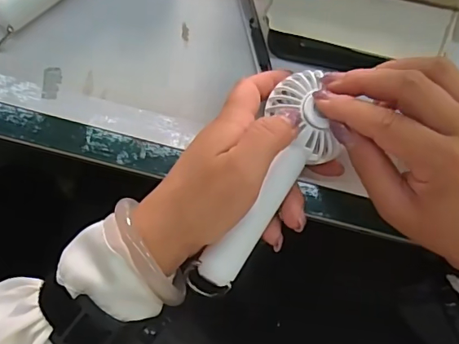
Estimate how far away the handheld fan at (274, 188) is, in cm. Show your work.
Edges: (319, 70), (209, 296)
Real size ~ 15.8 cm
Apparent size = sqrt((319 - 209)**2 + (296 - 70)**2) = 251 px
Focal length ~ 490 px
Depth = focal length * real size / apparent size = 490 * 15.8 / 251 = 30.8 cm
